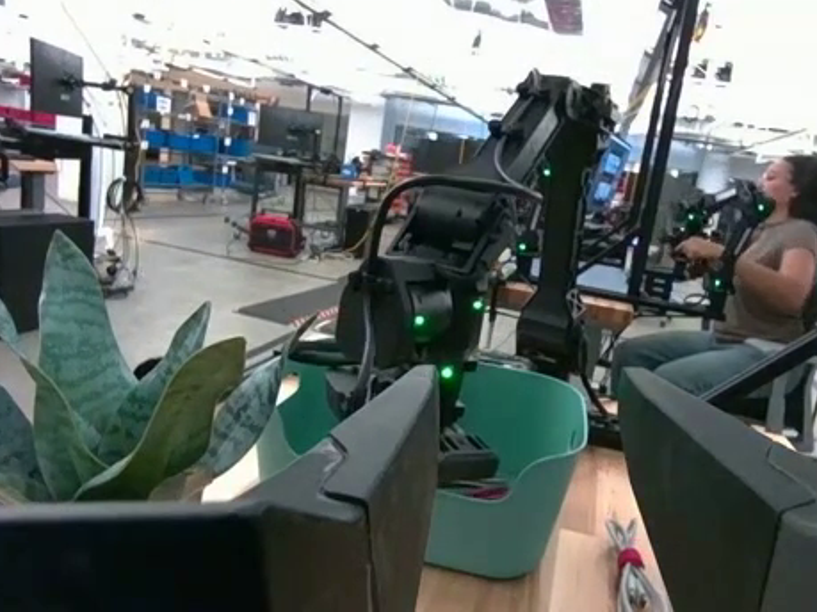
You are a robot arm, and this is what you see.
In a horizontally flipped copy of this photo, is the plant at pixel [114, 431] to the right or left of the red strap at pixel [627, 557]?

right

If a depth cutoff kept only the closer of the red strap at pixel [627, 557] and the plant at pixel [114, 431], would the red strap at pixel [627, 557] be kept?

no

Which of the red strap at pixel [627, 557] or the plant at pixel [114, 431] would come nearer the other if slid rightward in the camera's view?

the plant

